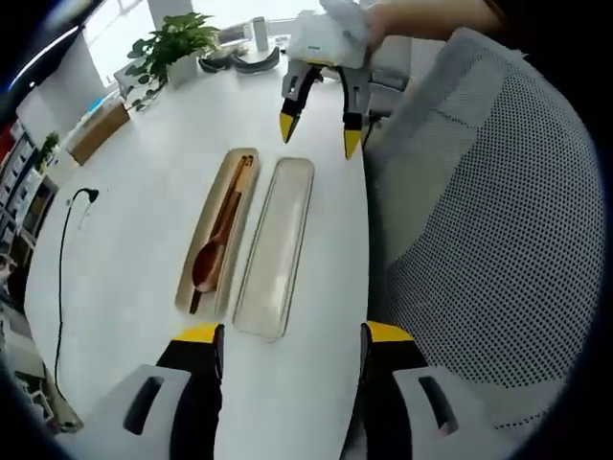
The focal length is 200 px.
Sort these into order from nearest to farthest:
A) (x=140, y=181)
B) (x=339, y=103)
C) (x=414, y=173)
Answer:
(x=414, y=173), (x=140, y=181), (x=339, y=103)

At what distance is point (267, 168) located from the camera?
285 millimetres

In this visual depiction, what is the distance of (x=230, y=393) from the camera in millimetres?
150

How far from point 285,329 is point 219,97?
570 millimetres

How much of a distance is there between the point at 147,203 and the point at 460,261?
0.428 meters

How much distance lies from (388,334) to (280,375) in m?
0.135

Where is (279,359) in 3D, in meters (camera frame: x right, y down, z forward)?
(-0.021, 0.127, 0.170)

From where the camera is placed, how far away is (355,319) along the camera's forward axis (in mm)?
187

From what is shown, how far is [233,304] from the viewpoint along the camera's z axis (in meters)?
0.197

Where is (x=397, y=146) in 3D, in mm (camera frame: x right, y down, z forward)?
(134, -118, 240)

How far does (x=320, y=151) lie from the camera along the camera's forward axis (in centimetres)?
29.8

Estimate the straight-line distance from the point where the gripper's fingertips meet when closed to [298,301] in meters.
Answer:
0.077

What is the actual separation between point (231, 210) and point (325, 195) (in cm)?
12.0

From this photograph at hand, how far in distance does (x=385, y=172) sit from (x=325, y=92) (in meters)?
0.301

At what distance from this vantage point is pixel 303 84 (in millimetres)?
194

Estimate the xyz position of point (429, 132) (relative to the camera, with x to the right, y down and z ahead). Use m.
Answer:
(0.152, -0.116, 0.182)

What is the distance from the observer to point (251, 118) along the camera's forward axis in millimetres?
359

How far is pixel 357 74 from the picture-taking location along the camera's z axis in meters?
0.162

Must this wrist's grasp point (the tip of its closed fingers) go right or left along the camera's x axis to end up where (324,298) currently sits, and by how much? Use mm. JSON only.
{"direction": "right", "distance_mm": 27}

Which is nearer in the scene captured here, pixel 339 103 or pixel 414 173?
pixel 414 173

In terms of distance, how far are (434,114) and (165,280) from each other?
0.388m

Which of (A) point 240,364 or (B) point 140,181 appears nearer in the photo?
(A) point 240,364

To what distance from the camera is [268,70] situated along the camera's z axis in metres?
0.523

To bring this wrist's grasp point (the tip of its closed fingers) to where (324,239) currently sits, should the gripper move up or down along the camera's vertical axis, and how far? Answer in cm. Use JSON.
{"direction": "up", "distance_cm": 4.2}

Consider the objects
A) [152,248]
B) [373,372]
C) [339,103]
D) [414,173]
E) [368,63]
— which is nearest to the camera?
[373,372]

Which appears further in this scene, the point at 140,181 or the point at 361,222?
the point at 140,181

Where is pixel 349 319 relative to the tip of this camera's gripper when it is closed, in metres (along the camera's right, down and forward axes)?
(0.052, 0.039, 0.064)
